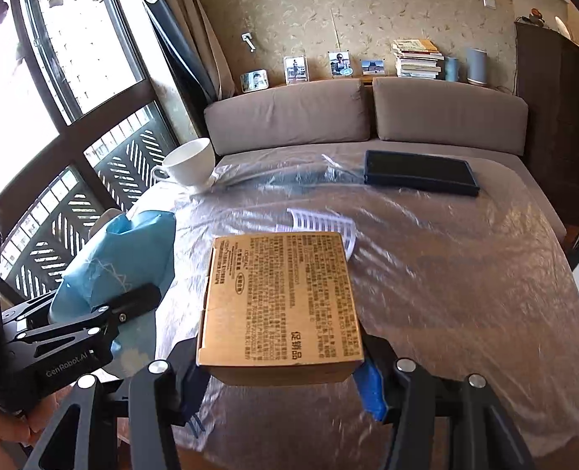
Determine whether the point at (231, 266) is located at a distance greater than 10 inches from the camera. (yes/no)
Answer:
no
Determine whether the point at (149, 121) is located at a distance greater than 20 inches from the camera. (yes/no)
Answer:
yes
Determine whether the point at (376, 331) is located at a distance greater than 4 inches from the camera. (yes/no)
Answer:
yes
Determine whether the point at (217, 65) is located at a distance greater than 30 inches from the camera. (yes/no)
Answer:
yes
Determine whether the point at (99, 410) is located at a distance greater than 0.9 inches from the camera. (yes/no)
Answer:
yes
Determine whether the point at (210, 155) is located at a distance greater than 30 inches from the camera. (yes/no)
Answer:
no
